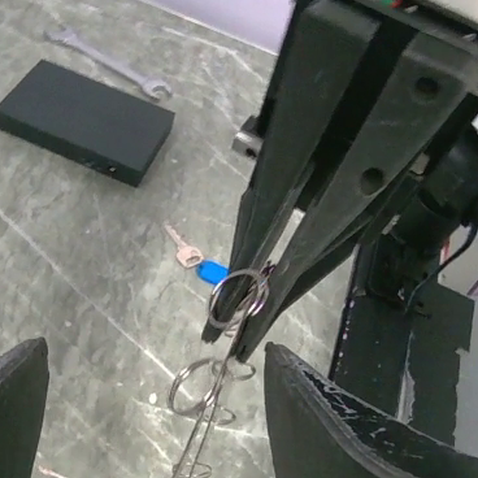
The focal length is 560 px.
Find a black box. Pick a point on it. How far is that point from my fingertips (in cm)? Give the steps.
Where the fingertips would meet: pixel (154, 352), depth ≈ 14.9 cm
Black box: pixel (62, 111), depth ≈ 56.8 cm
Forward = object depth - fingertip depth = 56.8 - 14.9 = 41.9 cm
Right of the fingertips ≈ -11.0 cm
Down from the fingertips ≈ -19.6 cm
Total distance = sqrt(forward^2 + right^2 + down^2) = sqrt(41.9^2 + (-11.0)^2 + (-19.6)^2) = 47.5 cm
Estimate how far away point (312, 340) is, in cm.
51.0
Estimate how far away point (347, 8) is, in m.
0.167
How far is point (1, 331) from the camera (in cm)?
45.5
